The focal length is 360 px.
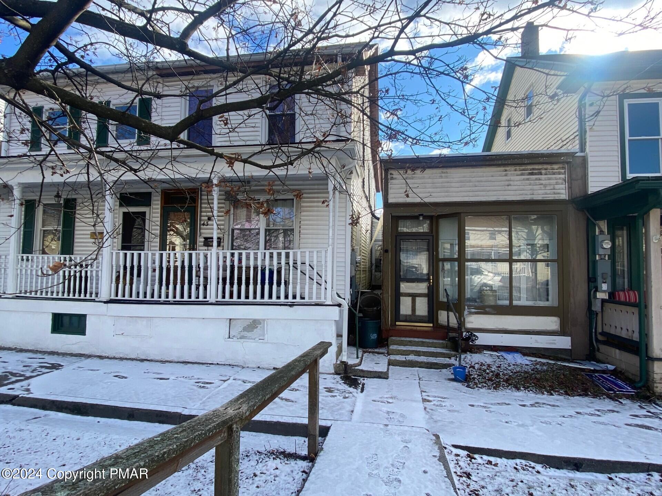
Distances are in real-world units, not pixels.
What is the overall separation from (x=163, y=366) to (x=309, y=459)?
13.6 ft

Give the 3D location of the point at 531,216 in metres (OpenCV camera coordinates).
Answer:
(4.12, -0.64, 7.50)

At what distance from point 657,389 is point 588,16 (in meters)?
5.23

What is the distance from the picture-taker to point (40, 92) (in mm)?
3256

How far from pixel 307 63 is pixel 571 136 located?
6.14 meters

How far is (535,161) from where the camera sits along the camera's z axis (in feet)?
23.9

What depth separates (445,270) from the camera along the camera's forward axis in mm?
7820

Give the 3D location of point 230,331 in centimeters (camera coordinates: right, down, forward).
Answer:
(-184, 153, 664)

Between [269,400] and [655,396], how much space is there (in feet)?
19.8

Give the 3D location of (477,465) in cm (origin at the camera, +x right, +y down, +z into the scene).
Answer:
(133, 199, 332)

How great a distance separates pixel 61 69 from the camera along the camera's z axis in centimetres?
432

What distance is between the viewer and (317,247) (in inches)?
324

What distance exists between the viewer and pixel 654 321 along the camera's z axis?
18.0 ft

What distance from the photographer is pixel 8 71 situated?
293 cm

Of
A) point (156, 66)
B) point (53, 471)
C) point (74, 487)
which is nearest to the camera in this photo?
point (74, 487)

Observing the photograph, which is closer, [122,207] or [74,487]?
[74,487]

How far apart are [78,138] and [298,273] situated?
6043 mm

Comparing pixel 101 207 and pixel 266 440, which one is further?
pixel 101 207

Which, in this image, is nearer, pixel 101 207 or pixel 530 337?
pixel 530 337

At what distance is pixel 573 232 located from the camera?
23.6ft

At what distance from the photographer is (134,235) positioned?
902cm

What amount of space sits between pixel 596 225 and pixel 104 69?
11048 mm

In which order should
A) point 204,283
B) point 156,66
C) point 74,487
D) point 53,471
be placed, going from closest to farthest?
point 74,487 < point 53,471 < point 156,66 < point 204,283
